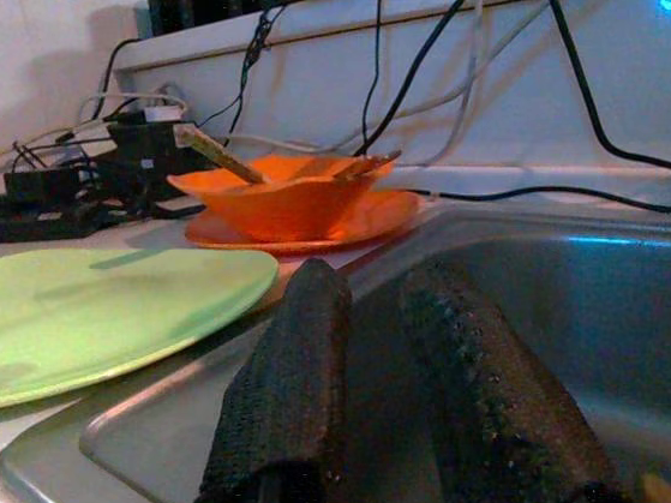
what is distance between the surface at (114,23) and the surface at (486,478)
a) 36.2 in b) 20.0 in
a)
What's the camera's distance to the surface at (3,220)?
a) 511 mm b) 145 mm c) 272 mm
a)
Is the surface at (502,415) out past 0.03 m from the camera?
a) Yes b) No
a)
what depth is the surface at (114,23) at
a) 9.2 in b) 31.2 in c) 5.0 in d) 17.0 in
b)
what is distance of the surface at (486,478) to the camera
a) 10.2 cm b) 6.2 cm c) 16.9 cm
b)
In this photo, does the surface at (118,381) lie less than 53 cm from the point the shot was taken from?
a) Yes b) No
a)
